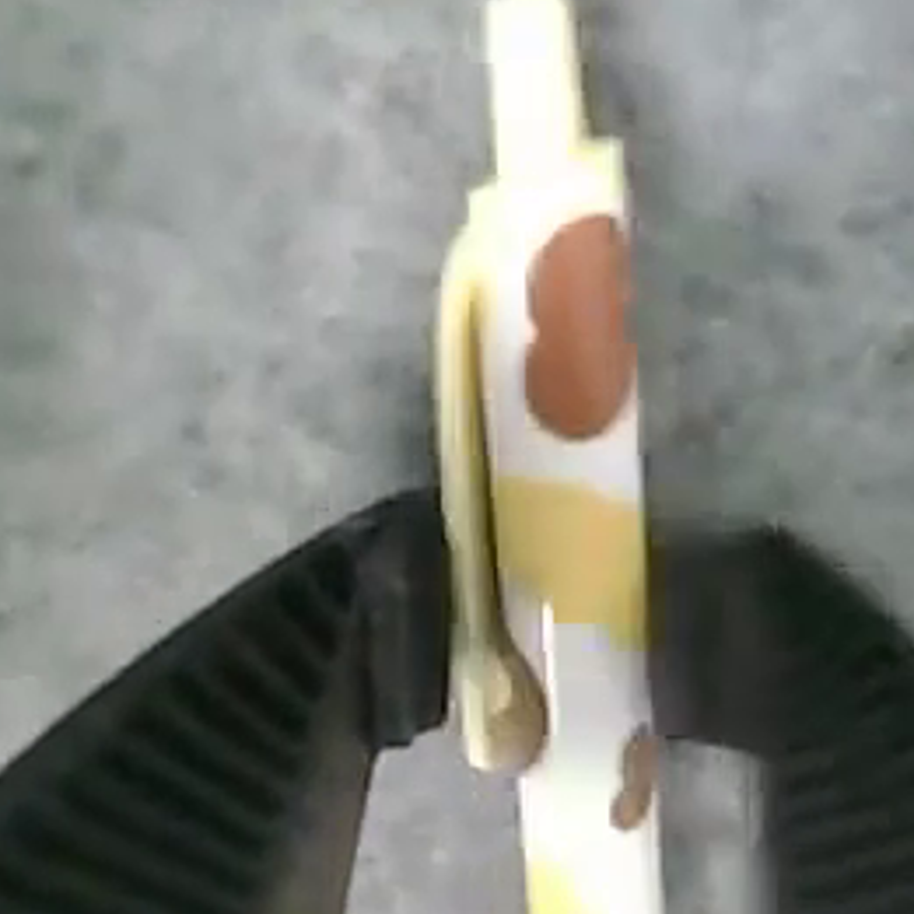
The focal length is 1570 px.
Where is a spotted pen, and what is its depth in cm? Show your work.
Pixel: (562, 341)
Opposite edges: (456, 566), (641, 556)
Size in pixels = sqrt((641 - 456)**2 + (566 - 556)**2) = 185 px
True size ~ 1.4 cm
Distance = focal length * true size / size in pixels = 1570 * 1.4 / 185 = 11.9 cm
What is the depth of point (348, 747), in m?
0.107
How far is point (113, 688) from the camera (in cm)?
10.0
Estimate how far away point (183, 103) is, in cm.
11.4
